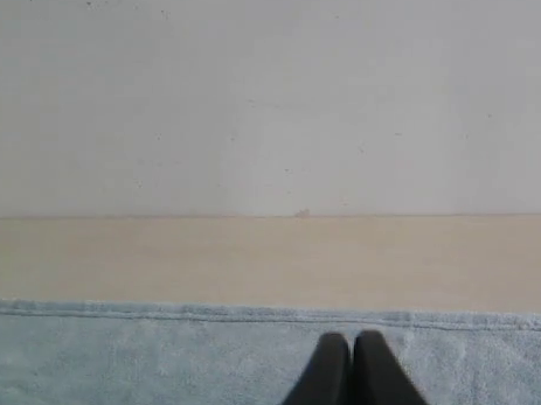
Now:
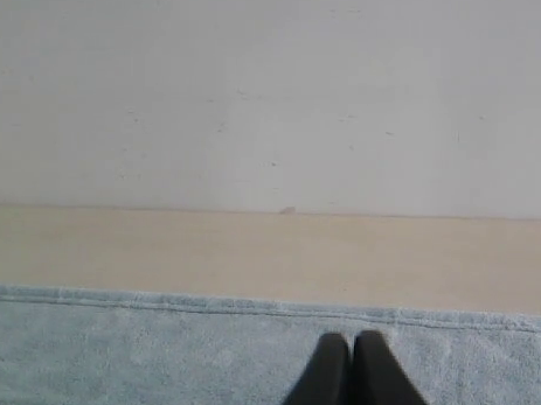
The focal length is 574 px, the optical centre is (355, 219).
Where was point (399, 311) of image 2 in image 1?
[413, 314]
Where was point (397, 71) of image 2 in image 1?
[404, 75]
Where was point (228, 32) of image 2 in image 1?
[236, 43]
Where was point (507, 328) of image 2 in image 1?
[520, 328]
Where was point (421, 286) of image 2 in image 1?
[435, 288]
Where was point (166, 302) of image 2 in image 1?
[189, 312]
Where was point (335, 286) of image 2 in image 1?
[351, 290]
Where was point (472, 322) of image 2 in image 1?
[486, 323]
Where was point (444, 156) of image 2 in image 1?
[454, 156]
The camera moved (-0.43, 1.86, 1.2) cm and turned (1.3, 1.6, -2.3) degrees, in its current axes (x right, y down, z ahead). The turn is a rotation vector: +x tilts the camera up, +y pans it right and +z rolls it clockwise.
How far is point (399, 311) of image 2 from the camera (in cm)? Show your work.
Match in image 1: (413, 314)
Lens distortion: small
Corrected for the turn = (413, 314) rotated by (-1.3, -1.6, 2.3) degrees = (393, 329)
Disparity in y = 329 - 311 = 18 px
Pixels from centre = 329 - 219 = 110 px
Depth = (focal length * move down - pixels from centre * move ahead) / disparity = (574 * 1.86 - 110 * 1.2) / 18 = (1067.64 - 132) / 18 = 935.64 / 18 = 52.0 cm
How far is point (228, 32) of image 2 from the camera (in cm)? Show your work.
Match in image 1: (236, 43)
Lens distortion: small
Corrected for the turn = (236, 43) rotated by (-1.3, -1.6, 2.3) degrees = (227, 51)
Disparity in y = 51 - 32 = 19 px
Pixels from centre = 51 - 219 = -168 px
Depth = (focal length * move down - pixels from centre * move ahead) / disparity = (574 * 1.86 - (-168) * 1.2) / 19 = (1067.64 - (-201.6)) / 19 = 1269.24 / 19 = 66.8 cm
